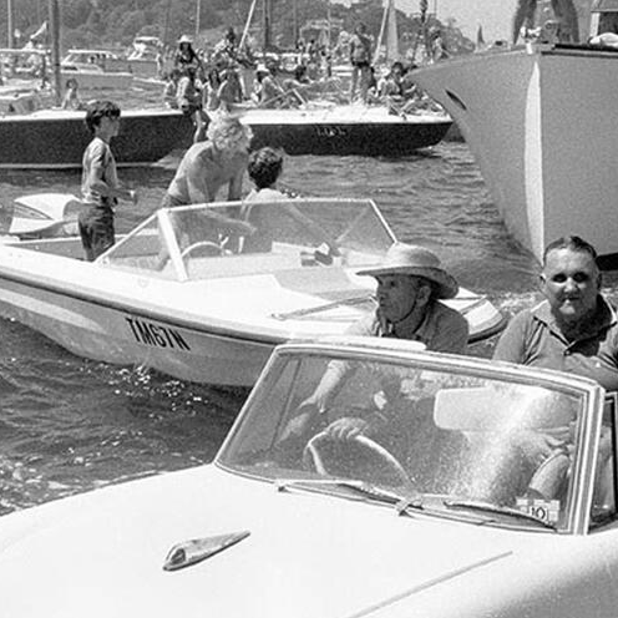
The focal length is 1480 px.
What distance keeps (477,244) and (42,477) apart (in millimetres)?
11280

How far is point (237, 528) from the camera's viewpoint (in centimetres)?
468

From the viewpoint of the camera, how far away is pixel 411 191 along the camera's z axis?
1047 inches

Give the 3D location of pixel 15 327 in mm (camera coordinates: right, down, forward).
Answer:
(-2409, 147, 12260)

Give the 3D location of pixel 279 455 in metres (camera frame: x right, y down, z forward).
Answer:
(-0.10, 0.51, 5.23)

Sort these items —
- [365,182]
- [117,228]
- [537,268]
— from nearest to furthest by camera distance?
[537,268], [117,228], [365,182]

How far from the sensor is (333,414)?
5.16 meters

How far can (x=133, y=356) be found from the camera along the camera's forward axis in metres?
10.7

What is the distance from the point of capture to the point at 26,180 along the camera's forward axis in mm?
27612

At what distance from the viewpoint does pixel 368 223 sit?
34.9 feet

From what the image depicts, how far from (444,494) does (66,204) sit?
393 inches

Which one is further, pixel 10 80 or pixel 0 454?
pixel 10 80

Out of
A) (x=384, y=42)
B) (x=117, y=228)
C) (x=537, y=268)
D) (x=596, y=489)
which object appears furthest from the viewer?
(x=384, y=42)

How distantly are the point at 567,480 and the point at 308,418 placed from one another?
0.99 metres

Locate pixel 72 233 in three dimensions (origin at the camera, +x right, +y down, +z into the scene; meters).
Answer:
(-2.11, -0.67, 13.28)

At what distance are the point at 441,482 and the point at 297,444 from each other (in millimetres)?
617

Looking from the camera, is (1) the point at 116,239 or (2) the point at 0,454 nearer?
(2) the point at 0,454

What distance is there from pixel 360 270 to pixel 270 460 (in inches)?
63.5

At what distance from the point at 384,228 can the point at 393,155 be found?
892 inches

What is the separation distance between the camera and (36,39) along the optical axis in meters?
45.0

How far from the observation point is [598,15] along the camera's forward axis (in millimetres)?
21985

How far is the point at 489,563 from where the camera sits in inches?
169

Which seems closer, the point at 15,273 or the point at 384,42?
the point at 15,273
